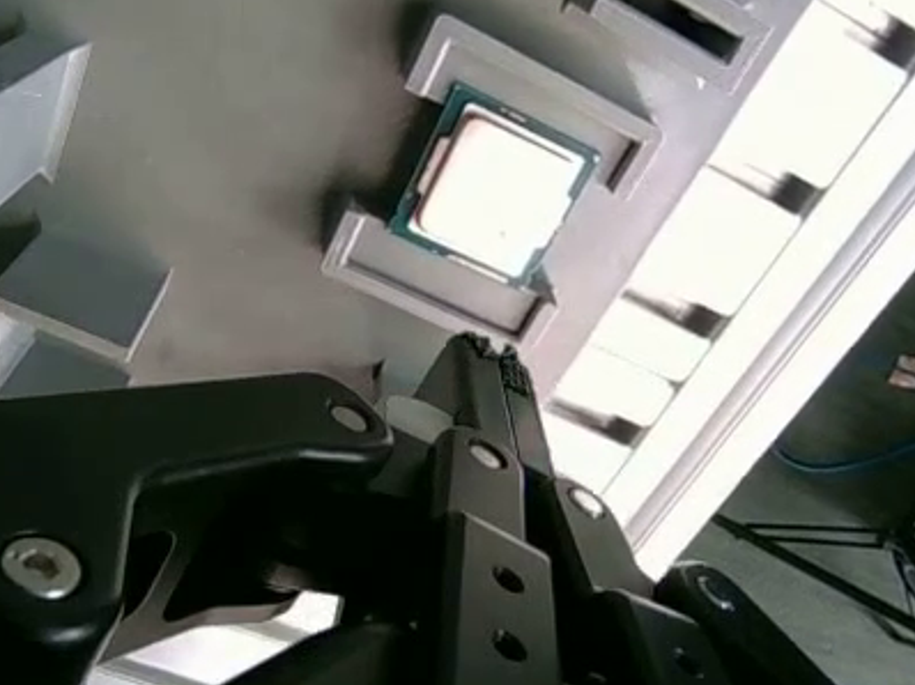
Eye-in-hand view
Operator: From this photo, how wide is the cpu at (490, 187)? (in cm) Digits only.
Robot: 3.7
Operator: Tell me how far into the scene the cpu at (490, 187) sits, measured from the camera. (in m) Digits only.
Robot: 0.210
